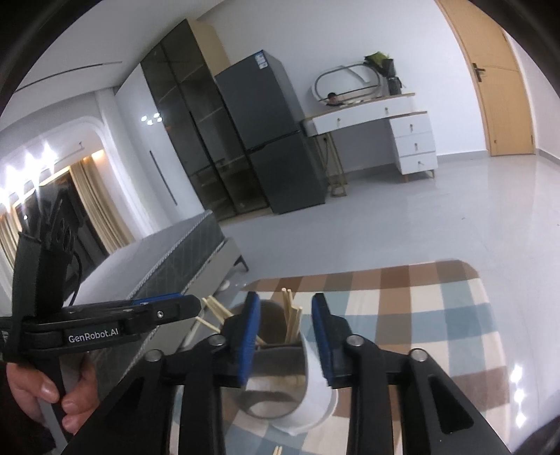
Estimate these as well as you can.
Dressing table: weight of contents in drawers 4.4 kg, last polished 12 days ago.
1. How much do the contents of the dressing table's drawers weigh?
The contents of the drawers weigh 4.4 kg.
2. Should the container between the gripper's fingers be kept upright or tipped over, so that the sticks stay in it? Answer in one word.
Upright
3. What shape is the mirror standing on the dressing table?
Oval with a light rim
4. Next: the dark fridge at [266, 130] or the point at [415, 357], which is closer to the camera? Reply in plain English.
The point at [415, 357] is in front.
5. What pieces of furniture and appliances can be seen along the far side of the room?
Glass-fronted cabinet, fridge, dressing table
